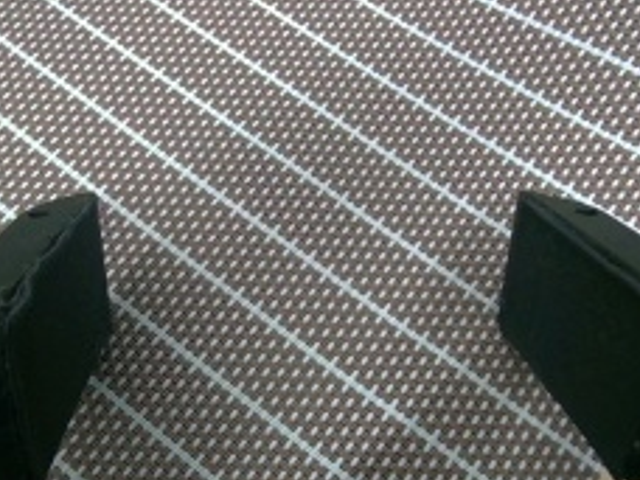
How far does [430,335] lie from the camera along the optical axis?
0.106 m

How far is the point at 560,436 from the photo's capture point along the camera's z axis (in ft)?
0.333

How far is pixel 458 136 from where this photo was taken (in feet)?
0.388

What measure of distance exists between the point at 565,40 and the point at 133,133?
86 mm

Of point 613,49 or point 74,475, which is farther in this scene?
point 613,49

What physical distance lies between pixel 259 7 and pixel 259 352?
2.78 inches

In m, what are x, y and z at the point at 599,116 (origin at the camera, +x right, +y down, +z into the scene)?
(0.052, -0.023, 0.120)

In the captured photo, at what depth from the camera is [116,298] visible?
99 millimetres

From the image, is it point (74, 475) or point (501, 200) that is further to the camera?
point (501, 200)

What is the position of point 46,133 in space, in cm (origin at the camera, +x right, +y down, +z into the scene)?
(-5.2, -2.0, 11.2)

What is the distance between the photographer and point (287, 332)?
0.104 meters

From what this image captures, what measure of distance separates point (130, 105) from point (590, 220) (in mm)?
82

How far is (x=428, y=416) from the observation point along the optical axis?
0.101 meters

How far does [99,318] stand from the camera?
8.8 centimetres

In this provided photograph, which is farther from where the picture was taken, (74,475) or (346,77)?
(346,77)

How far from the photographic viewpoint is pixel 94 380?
3.68 inches

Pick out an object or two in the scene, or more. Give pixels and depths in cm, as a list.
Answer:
- weave (310, 178): 11.3 cm

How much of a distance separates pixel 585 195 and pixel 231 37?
0.073m
